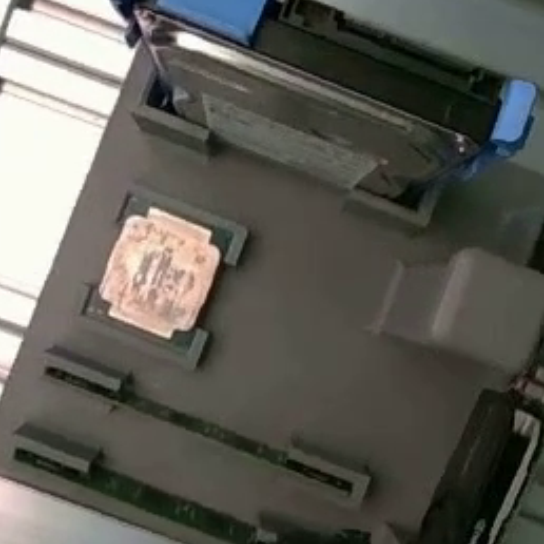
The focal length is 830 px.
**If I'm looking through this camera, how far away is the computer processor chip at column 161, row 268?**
Around 349mm.

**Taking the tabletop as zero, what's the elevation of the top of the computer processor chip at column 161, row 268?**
It reaches 23mm.

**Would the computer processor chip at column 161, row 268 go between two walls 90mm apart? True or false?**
true

